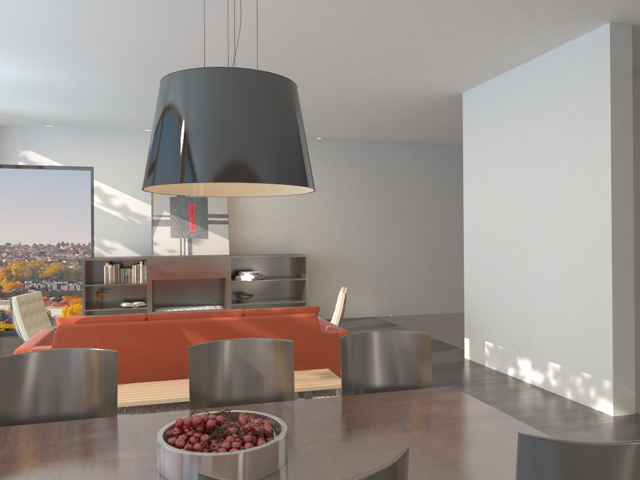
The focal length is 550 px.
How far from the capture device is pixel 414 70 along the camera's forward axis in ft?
18.6

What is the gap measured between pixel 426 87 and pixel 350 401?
4676 mm

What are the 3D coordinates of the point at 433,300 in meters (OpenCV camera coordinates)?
(2.11, 1.21, 10.32)

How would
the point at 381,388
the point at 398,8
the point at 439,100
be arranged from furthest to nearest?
the point at 439,100
the point at 398,8
the point at 381,388

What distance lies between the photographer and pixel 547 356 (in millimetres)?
5172

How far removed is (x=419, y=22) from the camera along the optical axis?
4415mm

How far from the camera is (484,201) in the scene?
617cm

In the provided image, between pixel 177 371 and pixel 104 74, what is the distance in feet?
10.6

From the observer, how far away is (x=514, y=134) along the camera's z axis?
5.64m

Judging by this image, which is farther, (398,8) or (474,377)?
(474,377)

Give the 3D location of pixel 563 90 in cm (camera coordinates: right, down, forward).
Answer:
(217, -129, 494)

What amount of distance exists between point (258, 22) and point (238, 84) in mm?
3041

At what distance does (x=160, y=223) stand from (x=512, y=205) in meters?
5.40

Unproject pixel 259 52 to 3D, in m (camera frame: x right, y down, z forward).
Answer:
(-0.56, -1.68, 5.10)

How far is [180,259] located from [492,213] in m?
4.69

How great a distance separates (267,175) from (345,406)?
1234 mm

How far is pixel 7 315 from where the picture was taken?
27.6 ft

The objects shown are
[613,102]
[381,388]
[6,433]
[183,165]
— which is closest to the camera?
[183,165]

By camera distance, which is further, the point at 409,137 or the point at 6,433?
the point at 409,137

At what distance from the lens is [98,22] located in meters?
4.37

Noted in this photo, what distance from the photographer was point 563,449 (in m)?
1.30

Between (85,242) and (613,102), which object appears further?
(85,242)

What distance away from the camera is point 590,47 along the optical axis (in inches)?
182
